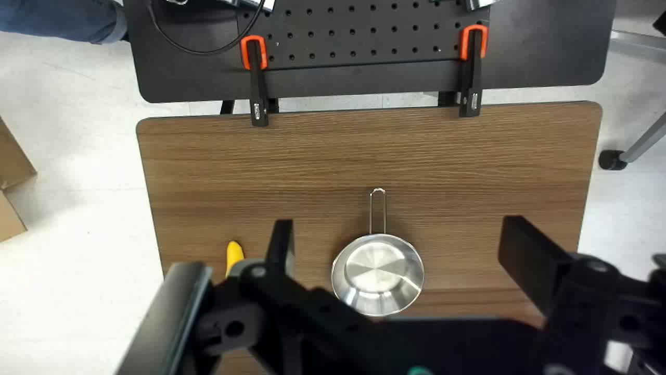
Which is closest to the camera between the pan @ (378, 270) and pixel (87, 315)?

the pan @ (378, 270)

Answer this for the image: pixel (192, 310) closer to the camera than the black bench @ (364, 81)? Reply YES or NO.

YES

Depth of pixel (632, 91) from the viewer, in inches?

around 44.7 in

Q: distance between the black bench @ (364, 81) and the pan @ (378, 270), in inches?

around 10.8 in

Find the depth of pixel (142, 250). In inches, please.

around 54.1 in

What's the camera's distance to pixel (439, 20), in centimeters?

around 45.6 cm

